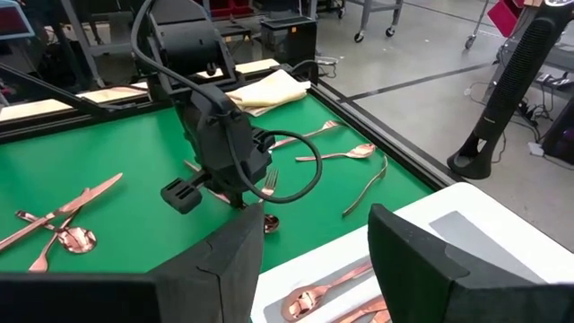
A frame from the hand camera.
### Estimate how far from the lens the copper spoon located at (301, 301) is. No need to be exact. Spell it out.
thirty-five centimetres

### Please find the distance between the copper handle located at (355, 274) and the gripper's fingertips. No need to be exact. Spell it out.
thirty-two centimetres

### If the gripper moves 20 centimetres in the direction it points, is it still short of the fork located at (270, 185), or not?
yep

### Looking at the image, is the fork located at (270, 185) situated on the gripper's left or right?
left

